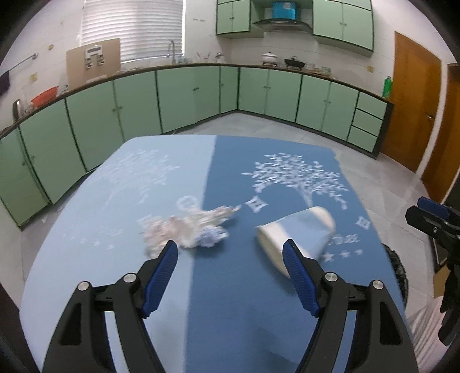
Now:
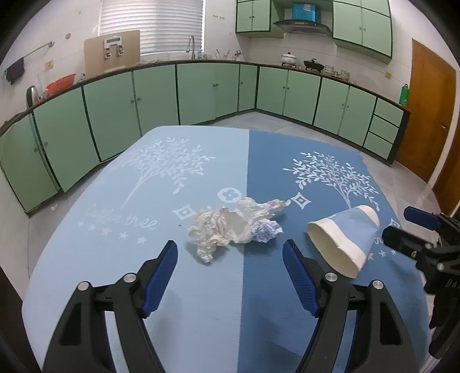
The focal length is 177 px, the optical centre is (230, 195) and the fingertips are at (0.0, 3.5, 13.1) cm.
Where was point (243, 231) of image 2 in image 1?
[191, 237]
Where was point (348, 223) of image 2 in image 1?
[297, 226]
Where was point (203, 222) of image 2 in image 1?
[154, 230]
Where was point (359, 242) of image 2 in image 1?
[308, 245]
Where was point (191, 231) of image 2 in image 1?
[145, 238]
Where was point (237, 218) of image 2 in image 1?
[184, 226]
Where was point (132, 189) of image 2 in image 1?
[105, 202]
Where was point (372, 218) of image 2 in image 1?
[324, 220]
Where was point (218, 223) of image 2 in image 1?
[168, 230]
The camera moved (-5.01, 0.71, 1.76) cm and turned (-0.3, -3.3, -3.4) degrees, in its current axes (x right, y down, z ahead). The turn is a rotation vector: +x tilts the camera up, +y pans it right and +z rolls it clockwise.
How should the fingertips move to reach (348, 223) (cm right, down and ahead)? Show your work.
Same point in image 1: (297, 226)
Lens distortion: too large to triangulate
Depth ≈ 16.1 cm
Right of the camera ≈ 13.1 cm
Down from the camera ≈ 3.1 cm
Offset = (right, down, depth) - fingertips = (13.1, 3.1, 16.1) - (0.0, 3.5, 13.1) = (13.1, -0.4, 3.0) cm
Would the fingertips close on that exact spot? no
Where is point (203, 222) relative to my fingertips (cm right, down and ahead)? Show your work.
Same point in image 1: (154, 230)
Lens distortion: too large to triangulate
Depth ≈ 16.8 cm
Right of the camera = (x - centre x) × depth / focal length = (203 - 230) × 16.8 / 177 = -2.6 cm
Down from the camera = (y - centre y) × depth / focal length = (222 - 195) × 16.8 / 177 = 2.6 cm
Offset = (right, down, depth) - fingertips = (-2.6, 2.6, 16.8) - (0.0, 3.5, 13.1) = (-2.6, -0.9, 3.7) cm
Would the fingertips close on that exact spot? no
